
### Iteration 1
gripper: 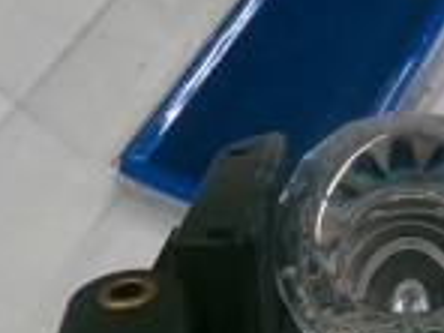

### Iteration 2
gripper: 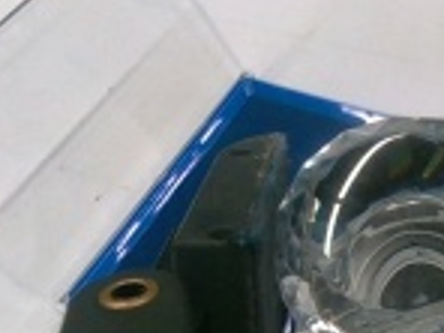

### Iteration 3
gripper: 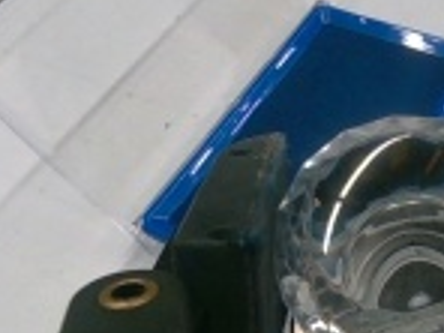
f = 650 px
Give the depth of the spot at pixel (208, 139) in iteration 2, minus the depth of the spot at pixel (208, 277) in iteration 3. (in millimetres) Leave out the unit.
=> 216
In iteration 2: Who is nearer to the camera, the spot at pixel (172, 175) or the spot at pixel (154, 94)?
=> spot at pixel (172, 175)
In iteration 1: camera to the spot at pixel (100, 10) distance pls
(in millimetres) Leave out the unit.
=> 326
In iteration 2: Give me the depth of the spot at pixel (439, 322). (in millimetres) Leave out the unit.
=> 83
